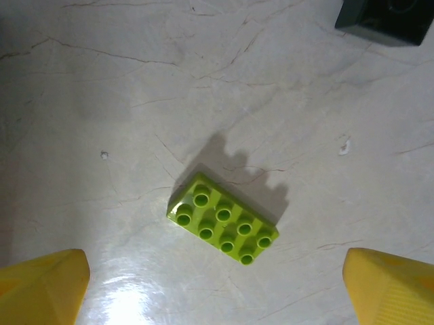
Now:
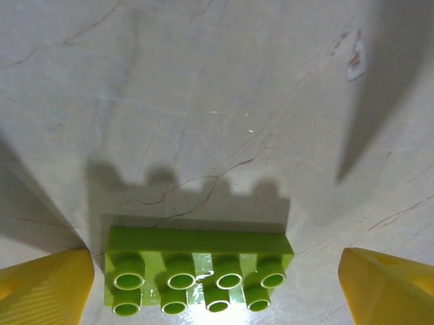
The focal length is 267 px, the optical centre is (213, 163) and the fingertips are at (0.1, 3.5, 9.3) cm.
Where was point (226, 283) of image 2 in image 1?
[242, 231]
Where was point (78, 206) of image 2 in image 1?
[193, 152]
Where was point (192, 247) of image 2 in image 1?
[235, 200]
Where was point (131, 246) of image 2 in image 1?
[208, 185]
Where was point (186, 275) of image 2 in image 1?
[228, 212]
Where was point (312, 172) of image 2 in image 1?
[305, 193]
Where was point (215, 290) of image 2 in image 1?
[230, 236]
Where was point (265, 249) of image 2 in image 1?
[266, 223]
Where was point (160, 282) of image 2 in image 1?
[205, 215]
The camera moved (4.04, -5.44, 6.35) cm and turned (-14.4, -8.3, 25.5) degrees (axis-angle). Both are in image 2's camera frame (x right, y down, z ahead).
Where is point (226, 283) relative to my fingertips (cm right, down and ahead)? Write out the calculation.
In image 1: (242, 231)
Lens distortion: small
With the camera's turn undone = (242, 231) rotated by (14.4, 8.3, -25.5) degrees = (292, 138)
Shift in y = 138 - 283 = -145 px
Pixels from centre = 138 - 163 = -25 px
Depth = (focal length * move down - pixels from centre * move ahead) / shift = (267 * (-5.44) - (-25) * 6.35) / (-145) = (-1452.48 - (-158.75)) / (-145) = -1293.73 / (-145) = 8.9 cm
Right of the camera = (x - centre x) * depth / focal length = (226 - 213) * 8.9 / 267 = 0.4 cm
Down from the camera = (y - centre y) * depth / focal length = (283 - 163) * 8.9 / 267 = 4.0 cm
From the fingertips = (right, down, depth) - fingertips = (0.4, 4.0, 8.9) - (0.1, 3.5, 9.3) = (0.3, 0.5, -0.4) cm
Between the fingers? yes
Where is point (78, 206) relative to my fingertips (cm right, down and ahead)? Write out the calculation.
In image 1: (193, 152)
Lens distortion: small
With the camera's turn undone = (193, 152) rotated by (14.4, 8.3, -25.5) degrees = (213, 86)
Shift in x = 213 - 78 = 135 px
Pixels from centre = 213 - 213 = 0 px
Depth = (focal length * move right - pixels from centre * move ahead) / shift = (267 * 4.04 - 0 * 6.35) / 135 = (1078.68 - 0) / 135 = 1078.68 / 135 = 8.0 cm
Right of the camera = (x - centre x) * depth / focal length = (78 - 213) * 8.0 / 267 = -4.0 cm
Down from the camera = (y - centre y) * depth / focal length = (206 - 163) * 8.0 / 267 = 1.3 cm
From the fingertips = (right, down, depth) - fingertips = (-4.0, 1.3, 8.0) - (0.1, 3.5, 9.3) = (-4.1, -2.2, -1.3) cm
Between the fingers? no
